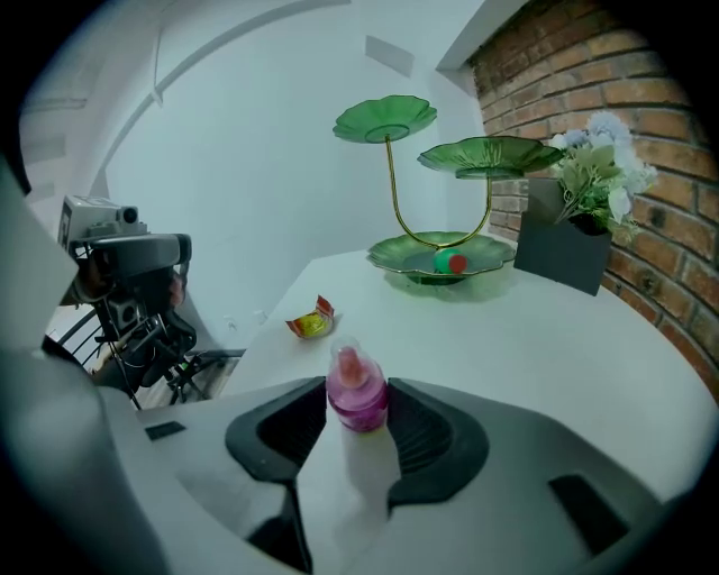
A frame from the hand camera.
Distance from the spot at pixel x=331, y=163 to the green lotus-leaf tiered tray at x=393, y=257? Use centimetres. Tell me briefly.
About 59.2 centimeters, straight-line.
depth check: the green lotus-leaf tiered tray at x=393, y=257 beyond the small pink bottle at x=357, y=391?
yes
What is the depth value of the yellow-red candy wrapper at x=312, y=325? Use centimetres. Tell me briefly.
19.1 centimeters.
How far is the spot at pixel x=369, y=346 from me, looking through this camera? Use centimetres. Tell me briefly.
17.2 centimeters or so.
